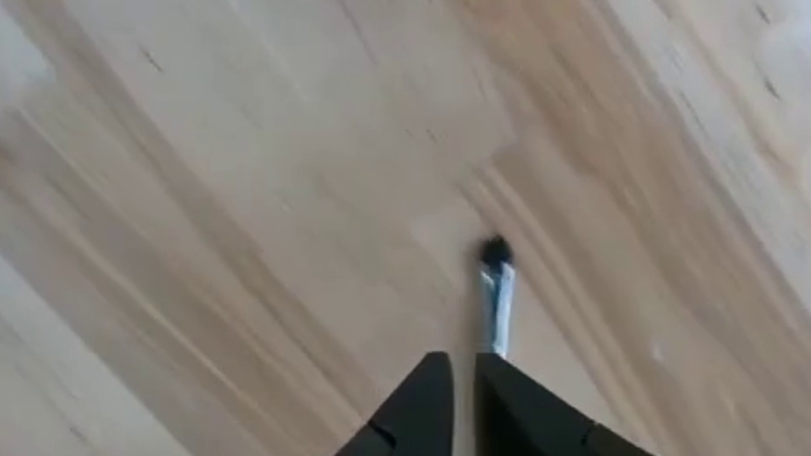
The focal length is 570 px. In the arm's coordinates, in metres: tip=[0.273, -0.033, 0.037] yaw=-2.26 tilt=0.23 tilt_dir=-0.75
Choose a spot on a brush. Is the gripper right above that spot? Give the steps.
Brush: pixel (497, 294)
Going straight down, the gripper lands at: (450, 321)
Gap right in the picture ≈ 0.013 m
Gap up in the picture ≈ 0.007 m
Picture right, in the arm's axes = (cos(yaw), sin(yaw)) = (cos(-2.26), sin(-2.26)) = (-0.636, -0.772)
Picture up, in the arm's axes = (-sin(yaw), cos(yaw)) = (0.772, -0.636)
Move = gap right · picture right + gap up · picture up = 0.013 · (-0.636, -0.772) + 0.007 · (0.772, -0.636) = (-0.003, -0.014) m
Target = tip + move = (0.273, -0.033) + (-0.003, -0.014) = (0.270, -0.047) m
Distance to move = √((-0.003)² + (-0.014)²) = 0.014 m
Lined up (within 0.02 m)? 0.014 < 0.02, so yes
